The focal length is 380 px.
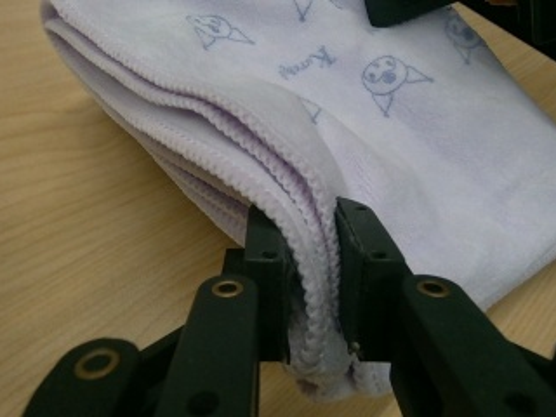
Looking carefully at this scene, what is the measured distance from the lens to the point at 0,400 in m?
0.108

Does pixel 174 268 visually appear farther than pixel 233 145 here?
Yes

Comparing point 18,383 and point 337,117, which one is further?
point 337,117

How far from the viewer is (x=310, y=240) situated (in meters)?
0.091

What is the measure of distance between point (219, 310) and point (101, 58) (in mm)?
99

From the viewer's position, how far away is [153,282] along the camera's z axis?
138 millimetres

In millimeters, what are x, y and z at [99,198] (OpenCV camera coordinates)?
(-74, -4, 154)

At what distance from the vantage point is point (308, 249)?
0.090 metres

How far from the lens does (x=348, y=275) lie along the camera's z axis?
8.6cm

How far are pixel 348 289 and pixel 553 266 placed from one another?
0.152 meters

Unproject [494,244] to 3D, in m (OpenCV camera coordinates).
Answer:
(0.079, 0.013, 0.139)

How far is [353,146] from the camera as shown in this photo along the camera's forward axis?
132 mm

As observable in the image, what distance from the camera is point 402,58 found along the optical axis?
17.3 cm

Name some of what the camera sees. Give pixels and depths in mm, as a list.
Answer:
- towel (421, 131): 164 mm

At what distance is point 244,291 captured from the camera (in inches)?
2.74

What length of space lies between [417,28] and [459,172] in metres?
0.076

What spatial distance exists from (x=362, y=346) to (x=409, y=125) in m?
0.111

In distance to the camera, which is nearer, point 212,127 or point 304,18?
point 212,127
